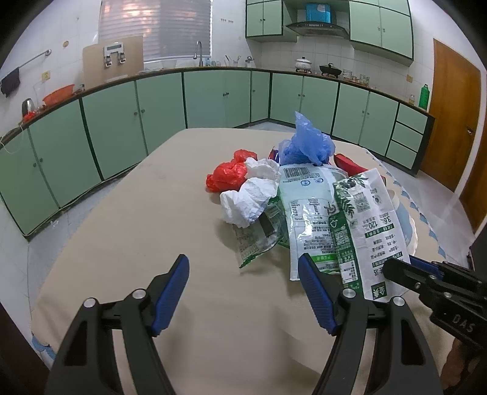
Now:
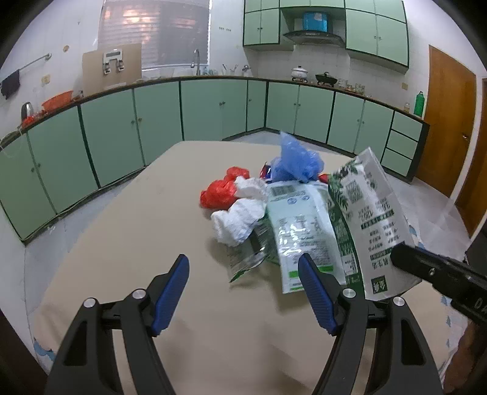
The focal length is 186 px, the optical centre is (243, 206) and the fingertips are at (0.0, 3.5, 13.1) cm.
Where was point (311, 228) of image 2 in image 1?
[324, 212]
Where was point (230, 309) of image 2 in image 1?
[239, 297]
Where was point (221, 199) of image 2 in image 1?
[229, 181]
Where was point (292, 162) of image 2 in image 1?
[308, 143]
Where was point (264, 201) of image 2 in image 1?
[277, 180]
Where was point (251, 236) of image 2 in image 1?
[262, 218]
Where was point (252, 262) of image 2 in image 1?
[264, 246]
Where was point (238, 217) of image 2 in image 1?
[249, 195]
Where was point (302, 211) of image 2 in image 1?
[316, 193]
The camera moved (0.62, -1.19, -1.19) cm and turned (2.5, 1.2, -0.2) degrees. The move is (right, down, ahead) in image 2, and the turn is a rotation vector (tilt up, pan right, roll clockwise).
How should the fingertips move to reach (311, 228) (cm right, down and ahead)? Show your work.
Same point in image 1: (324, 212)
Lens distortion: small
With the camera's turn undone = (324, 212) rotated by (-2.5, -1.2, 0.2) degrees = (320, 220)
Disparity in x = 320 − 311 = 9 px, too small to triangulate
Depth ≈ 18.5 cm
Right of the camera ≈ 7.1 cm
Down from the camera ≈ 2.2 cm
From the fingertips = (right, down, depth) − fingertips = (7.1, 2.2, 18.5) − (0.0, 3.5, 13.1) = (7.1, -1.3, 5.4) cm
Would closing now pinch that exact spot? no
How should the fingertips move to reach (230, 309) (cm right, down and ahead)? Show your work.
Same point in image 1: (239, 297)
Lens distortion: too large to triangulate
Depth ≈ 15.5 cm
Right of the camera ≈ -1.2 cm
Down from the camera ≈ 9.6 cm
From the fingertips = (right, down, depth) − fingertips = (-1.2, 9.6, 15.5) − (0.0, 3.5, 13.1) = (-1.2, 6.1, 2.4) cm
Would closing now pinch that exact spot? no
